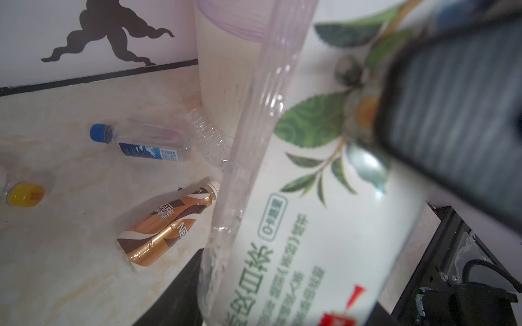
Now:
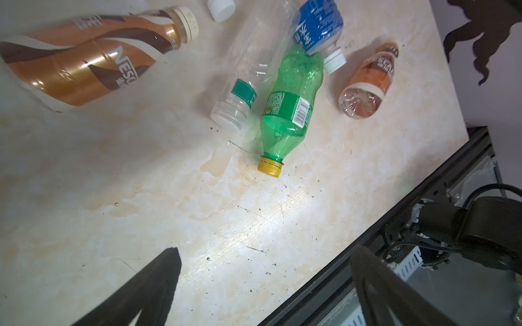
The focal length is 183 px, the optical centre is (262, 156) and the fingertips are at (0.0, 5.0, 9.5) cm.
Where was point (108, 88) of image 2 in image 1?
[169, 247]
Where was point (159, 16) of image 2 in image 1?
[202, 193]
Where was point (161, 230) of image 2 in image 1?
out of view
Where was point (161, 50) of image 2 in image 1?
[201, 212]
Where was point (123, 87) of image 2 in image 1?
[176, 242]
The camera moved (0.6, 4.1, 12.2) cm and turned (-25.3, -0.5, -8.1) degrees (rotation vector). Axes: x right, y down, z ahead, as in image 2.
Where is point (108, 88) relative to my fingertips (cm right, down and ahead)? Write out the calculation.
In image 1: (169, 247)
Lens distortion: small
With the camera's turn undone = (169, 247) rotated by (25.3, 0.5, 8.1) degrees = (174, 148)
Parallax in x = 174 − 108 = 66 px
Pixels from centre = 174 − 262 = -88 px
Depth = (focal length × move right − pixels from centre × move ahead) / parallax = (183 × 0.6 − (-88) × 12.2) / 66 = (109.8 − (-1073.6)) / 66 = 1183.4 / 66 = 17.9 cm
Right of the camera ≈ -15.2 cm
Down from the camera ≈ -6.2 cm
Offset = (right, down, depth) − fingertips = (-15.2, -6.2, 17.9) − (0.0, 5.0, 9.5) = (-15.2, -11.2, 8.4) cm
Is that point where the fingertips would close? no
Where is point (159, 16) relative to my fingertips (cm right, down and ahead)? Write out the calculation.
In image 1: (202, 193)
Lens distortion: small, but non-square pixels can throw off triangulation
Estimated depth ≈ 19.5 cm
Right of the camera ≈ -11.1 cm
Down from the camera ≈ -14.0 cm
Offset = (right, down, depth) − fingertips = (-11.1, -14.0, 19.5) − (0.0, 5.0, 9.5) = (-11.1, -19.0, 10.0) cm
Is that point where the fingertips would close? no
